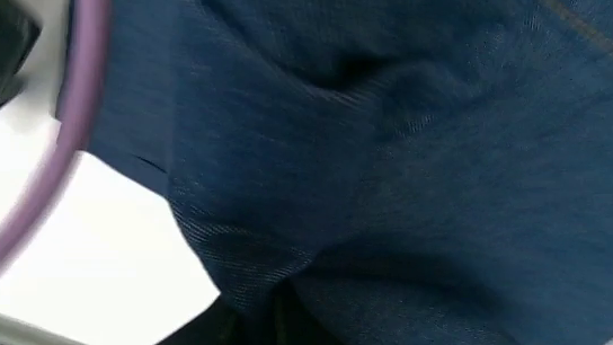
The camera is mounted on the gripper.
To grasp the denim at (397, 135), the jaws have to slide right.
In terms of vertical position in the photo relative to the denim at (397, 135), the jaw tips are further down.
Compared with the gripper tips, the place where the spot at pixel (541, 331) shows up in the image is lower.
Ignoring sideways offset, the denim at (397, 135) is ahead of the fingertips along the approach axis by 85 mm.
